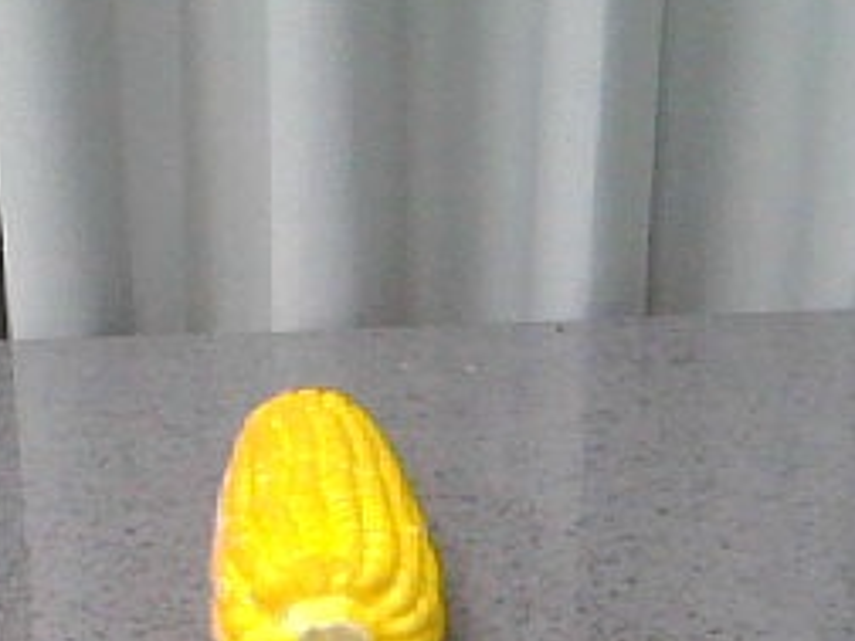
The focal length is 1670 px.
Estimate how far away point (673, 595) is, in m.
0.432
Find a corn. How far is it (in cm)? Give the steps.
Pixel: (327, 547)
Endpoints: (212, 554), (439, 554)
Apparent size = 439 - 212 = 227 px
True size: about 5.1 cm
Distance from the camera = focal length * true size / apparent size = 1670 * 5.1 / 227 = 37.5 cm
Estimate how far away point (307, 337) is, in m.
0.702
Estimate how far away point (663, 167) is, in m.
0.696
